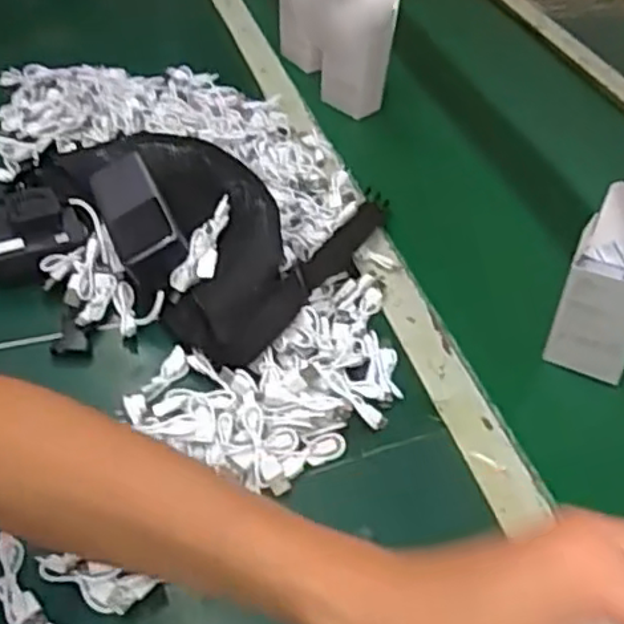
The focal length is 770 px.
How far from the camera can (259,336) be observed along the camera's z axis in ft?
1.918

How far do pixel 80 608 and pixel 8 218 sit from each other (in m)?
0.338

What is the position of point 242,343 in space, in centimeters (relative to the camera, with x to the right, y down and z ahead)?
(-5.2, 2.3, 58.2)

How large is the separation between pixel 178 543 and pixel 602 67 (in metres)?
0.908

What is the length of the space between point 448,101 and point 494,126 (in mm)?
64

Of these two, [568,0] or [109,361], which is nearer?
[109,361]

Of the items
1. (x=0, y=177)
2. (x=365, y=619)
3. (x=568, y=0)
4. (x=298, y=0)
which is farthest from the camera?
(x=568, y=0)

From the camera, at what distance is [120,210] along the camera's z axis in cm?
64.3

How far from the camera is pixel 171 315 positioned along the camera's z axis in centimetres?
61.9

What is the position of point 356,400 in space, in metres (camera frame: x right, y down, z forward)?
(0.033, 0.065, 0.569)

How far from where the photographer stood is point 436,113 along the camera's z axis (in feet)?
2.905

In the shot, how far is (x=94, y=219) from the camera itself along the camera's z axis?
0.668 meters

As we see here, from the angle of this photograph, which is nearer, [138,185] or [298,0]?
[138,185]

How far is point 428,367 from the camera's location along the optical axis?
61.5cm

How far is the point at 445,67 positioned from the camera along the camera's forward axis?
0.910 m

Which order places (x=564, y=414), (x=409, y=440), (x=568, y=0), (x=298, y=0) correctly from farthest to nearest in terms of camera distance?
(x=568, y=0), (x=298, y=0), (x=564, y=414), (x=409, y=440)

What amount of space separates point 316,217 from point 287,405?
22.9 cm

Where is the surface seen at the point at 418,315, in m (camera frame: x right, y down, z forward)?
(0.091, 0.003, 0.655)

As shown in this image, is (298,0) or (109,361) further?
(298,0)

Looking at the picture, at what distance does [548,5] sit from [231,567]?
1.070 m

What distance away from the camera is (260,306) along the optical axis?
584 millimetres

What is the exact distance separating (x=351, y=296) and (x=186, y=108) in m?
0.314

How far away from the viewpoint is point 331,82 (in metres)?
0.886
